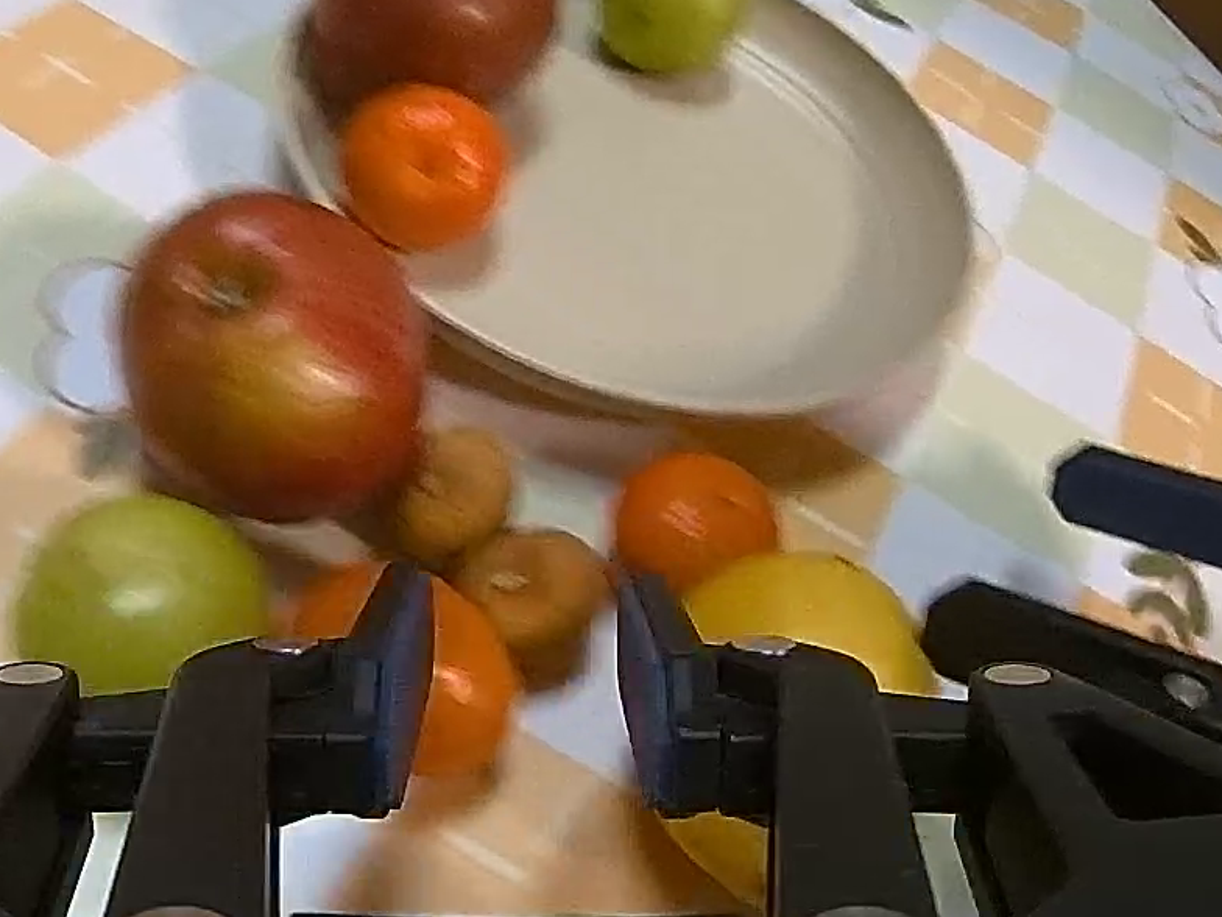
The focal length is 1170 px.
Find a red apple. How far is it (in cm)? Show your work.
Position in the image: (270, 323)
Edge pixels: (261, 519), (282, 195)
Size in pixels = sqrt((282 - 261)^2 + (519 - 195)^2) = 325 px
Physical size: about 5.9 cm
Depth = focal length * physical size / size in pixels = 1170 * 5.9 / 325 = 21.2 cm
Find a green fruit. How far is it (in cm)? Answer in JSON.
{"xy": [139, 584], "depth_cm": 17.7}
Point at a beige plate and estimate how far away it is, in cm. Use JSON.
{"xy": [745, 239], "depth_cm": 31.9}
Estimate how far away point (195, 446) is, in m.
0.198
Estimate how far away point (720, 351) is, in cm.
28.9
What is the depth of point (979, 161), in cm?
38.2
